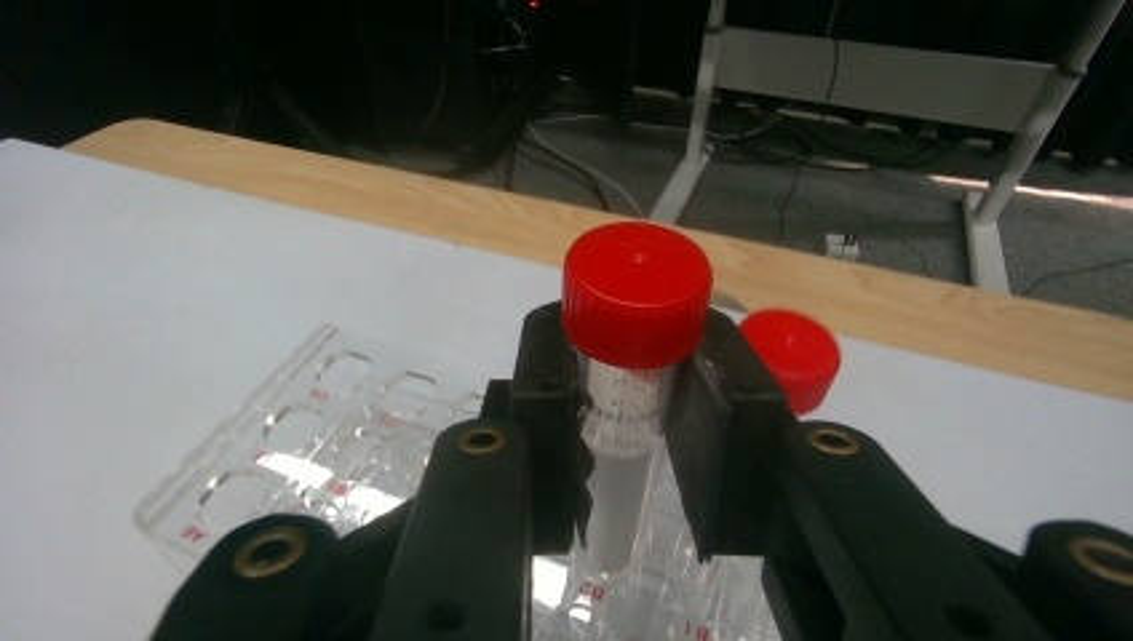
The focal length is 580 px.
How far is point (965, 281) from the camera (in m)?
1.327
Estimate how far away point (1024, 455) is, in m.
0.245
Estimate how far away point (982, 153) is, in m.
1.758
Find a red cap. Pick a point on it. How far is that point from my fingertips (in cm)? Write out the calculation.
Where the fingertips would meet: pixel (611, 353), depth ≈ 11.2 cm
Red cap: pixel (634, 271), depth ≈ 6.8 cm
Forward = object depth - fingertip depth = 6.8 - 11.2 = -4.4 cm
Right of the fingertips ≈ -0.1 cm
Down from the fingertips ≈ -1.2 cm
Total distance = √(forward² + right² + down²) = √((-4.4)² + (-0.1)² + (-1.2)²) = 4.6 cm
